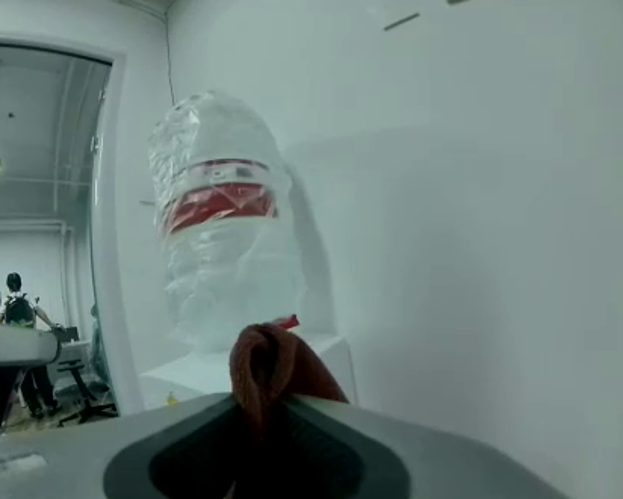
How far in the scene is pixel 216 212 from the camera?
0.283 meters

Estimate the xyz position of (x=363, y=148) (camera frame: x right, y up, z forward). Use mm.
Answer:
(97, 180, 406)

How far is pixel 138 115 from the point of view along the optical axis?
2.611 ft

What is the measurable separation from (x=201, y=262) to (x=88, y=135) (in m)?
3.347

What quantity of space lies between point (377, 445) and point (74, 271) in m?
4.855

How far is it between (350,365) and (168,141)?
19.51 inches

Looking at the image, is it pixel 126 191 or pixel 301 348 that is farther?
pixel 126 191

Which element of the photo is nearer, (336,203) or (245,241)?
(245,241)

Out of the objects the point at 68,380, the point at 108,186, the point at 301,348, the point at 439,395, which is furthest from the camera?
the point at 68,380

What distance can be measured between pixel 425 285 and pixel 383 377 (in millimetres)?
174

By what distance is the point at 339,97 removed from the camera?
0.429m

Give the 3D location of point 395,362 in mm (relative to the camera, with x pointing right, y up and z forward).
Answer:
(149, -186, 359)

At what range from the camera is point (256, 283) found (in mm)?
293

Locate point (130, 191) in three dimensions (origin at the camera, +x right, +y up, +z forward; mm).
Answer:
(-695, 255, 715)

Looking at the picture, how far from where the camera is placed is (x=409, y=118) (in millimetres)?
365

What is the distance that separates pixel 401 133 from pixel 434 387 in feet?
1.367

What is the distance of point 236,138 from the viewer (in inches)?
12.95

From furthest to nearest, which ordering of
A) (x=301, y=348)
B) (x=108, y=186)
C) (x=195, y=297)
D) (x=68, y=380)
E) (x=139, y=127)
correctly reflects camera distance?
1. (x=68, y=380)
2. (x=139, y=127)
3. (x=108, y=186)
4. (x=195, y=297)
5. (x=301, y=348)

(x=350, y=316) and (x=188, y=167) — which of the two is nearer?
(x=188, y=167)

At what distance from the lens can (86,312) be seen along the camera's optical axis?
249.4 centimetres

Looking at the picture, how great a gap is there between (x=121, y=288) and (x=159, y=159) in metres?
0.580

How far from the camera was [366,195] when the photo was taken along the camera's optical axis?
1.319 feet

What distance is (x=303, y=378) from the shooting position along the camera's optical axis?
99 millimetres
